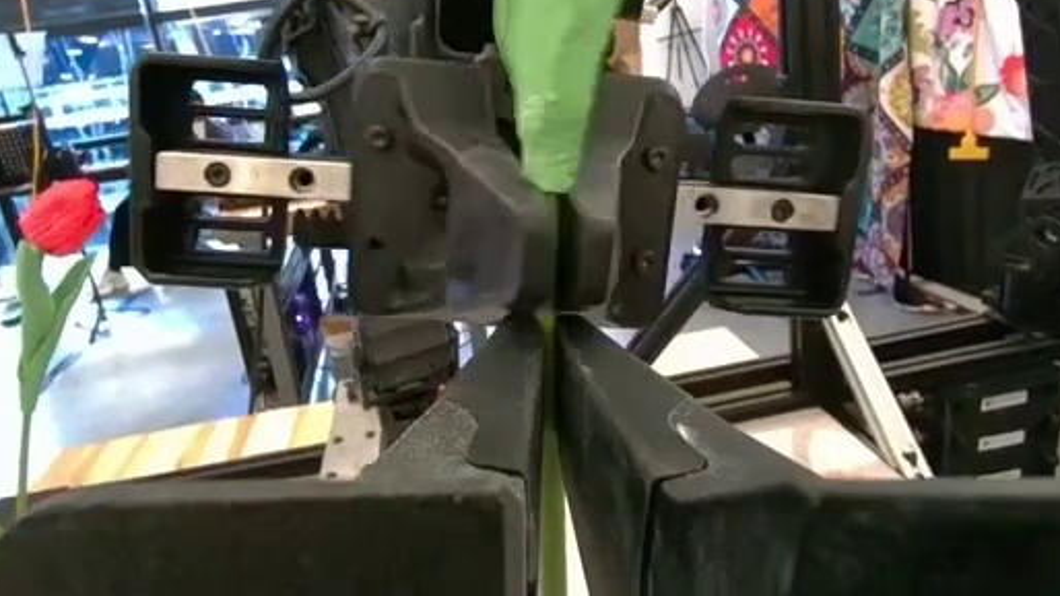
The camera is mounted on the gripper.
What is the distance between the camera and the red tulip at pixel [62, 217]?
Answer:
0.363 m or so.
Planning a pinch grasp: is the red tulip at pixel [62, 217] narrower than the 0.03 m finger gap?
Answer:
nope
